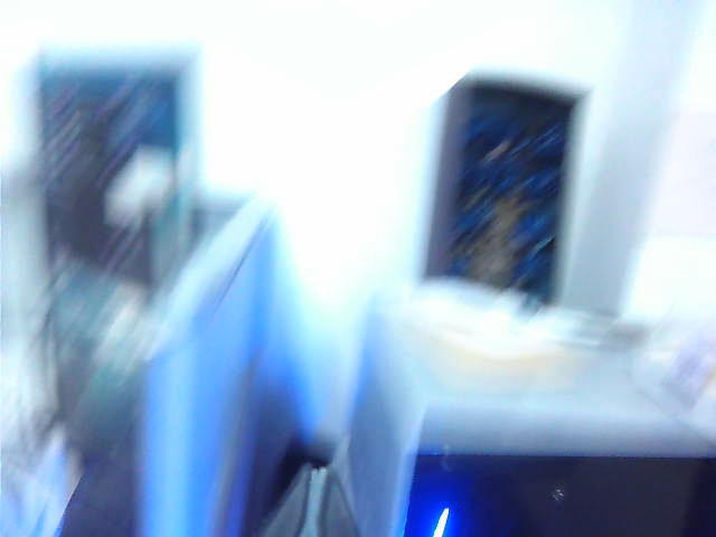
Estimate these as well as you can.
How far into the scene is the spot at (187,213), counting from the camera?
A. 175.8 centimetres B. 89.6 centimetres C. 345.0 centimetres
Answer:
B. 89.6 centimetres
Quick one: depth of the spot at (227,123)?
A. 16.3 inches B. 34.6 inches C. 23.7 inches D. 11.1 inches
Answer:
B. 34.6 inches
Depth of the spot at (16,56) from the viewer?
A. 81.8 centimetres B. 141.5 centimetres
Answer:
A. 81.8 centimetres
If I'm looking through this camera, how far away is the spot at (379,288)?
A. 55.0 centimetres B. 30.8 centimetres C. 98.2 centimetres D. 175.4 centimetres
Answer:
C. 98.2 centimetres
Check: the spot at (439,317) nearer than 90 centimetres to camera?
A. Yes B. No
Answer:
A. Yes
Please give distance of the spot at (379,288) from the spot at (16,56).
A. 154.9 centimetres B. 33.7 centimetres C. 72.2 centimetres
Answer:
C. 72.2 centimetres
